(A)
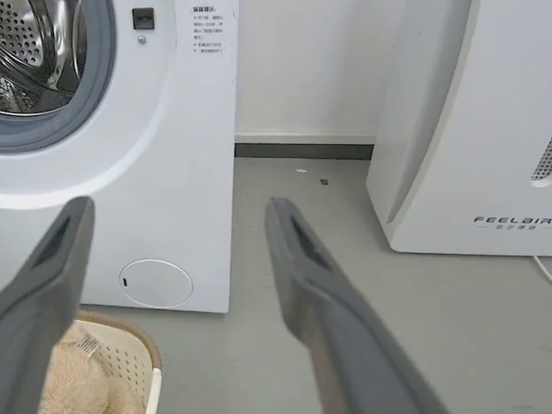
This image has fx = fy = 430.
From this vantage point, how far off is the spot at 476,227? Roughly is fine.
Approx. 33 inches

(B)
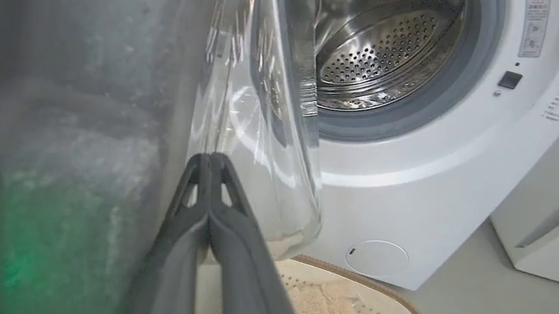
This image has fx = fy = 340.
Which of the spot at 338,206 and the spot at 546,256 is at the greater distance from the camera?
The spot at 546,256

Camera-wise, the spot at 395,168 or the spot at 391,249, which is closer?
The spot at 395,168

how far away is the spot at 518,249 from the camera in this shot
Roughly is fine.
Approx. 37 inches

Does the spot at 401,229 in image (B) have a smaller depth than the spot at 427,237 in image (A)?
Yes

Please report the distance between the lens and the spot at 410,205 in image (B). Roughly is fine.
Approx. 25 inches

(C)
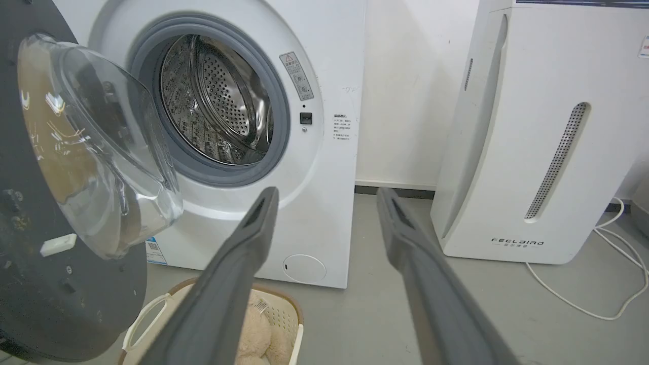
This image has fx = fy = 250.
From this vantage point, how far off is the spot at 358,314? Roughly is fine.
Approx. 25 inches

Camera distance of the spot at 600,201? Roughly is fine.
Approx. 23 inches

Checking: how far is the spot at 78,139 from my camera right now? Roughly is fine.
Approx. 9 inches

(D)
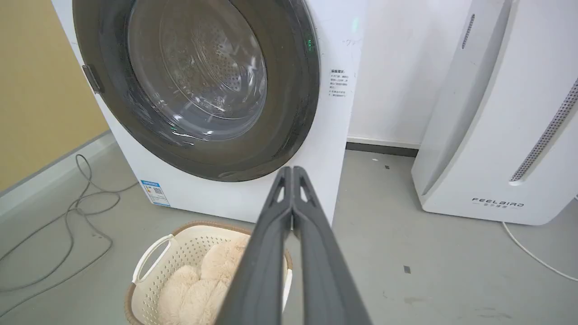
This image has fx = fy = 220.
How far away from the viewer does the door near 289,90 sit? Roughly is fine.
Approx. 15 inches

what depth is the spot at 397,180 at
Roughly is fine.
Approx. 35 inches

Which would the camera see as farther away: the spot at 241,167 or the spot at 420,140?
The spot at 420,140

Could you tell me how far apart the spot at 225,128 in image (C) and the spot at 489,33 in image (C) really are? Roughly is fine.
Approx. 32 inches

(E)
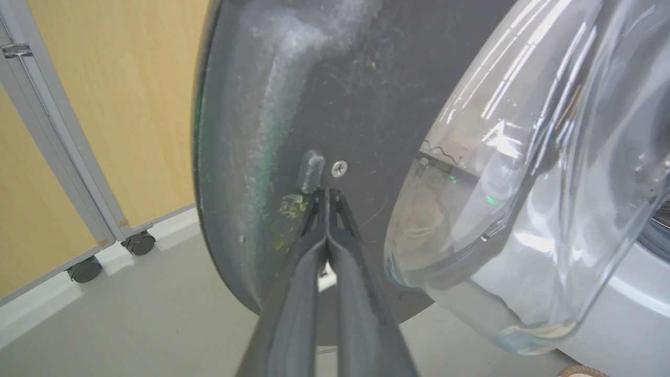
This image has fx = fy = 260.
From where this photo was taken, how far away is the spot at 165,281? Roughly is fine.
Approx. 25 inches

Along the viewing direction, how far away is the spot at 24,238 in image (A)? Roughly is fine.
Approx. 23 inches

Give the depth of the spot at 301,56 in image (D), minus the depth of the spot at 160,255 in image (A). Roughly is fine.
-11 inches

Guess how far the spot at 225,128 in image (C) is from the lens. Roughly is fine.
Approx. 35 inches

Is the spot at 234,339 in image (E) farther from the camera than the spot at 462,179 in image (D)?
No

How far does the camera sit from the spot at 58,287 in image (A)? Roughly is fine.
Approx. 3 inches

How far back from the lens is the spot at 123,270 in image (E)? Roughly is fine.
Approx. 26 inches

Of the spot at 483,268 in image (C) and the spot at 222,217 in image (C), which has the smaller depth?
The spot at 222,217 in image (C)

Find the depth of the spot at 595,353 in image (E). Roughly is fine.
Approx. 18 inches

